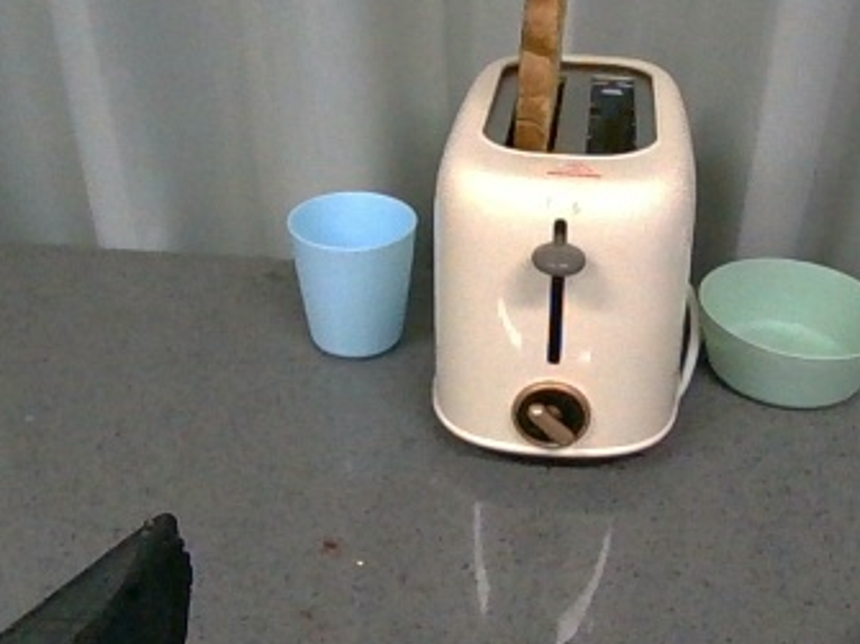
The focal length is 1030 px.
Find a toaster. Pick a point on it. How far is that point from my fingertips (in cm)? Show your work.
Where the fingertips would meet: pixel (605, 554), depth ~ 10.2 cm
Toaster: pixel (563, 239), depth ~ 47.7 cm
Ahead = object depth - fingertip depth = 47.7 - 10.2 = 37.5 cm
Right of the fingertips ~ 1.4 cm
Down from the fingertips ~ -6.7 cm
Total distance = sqrt(ahead**2 + right**2 + down**2) = sqrt(37.5**2 + 1.4**2 + (-6.7)**2) = 38.1 cm
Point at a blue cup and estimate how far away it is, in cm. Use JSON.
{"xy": [352, 291], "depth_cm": 62.0}
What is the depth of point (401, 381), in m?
0.64
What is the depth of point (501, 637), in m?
0.46
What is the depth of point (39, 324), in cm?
68.3
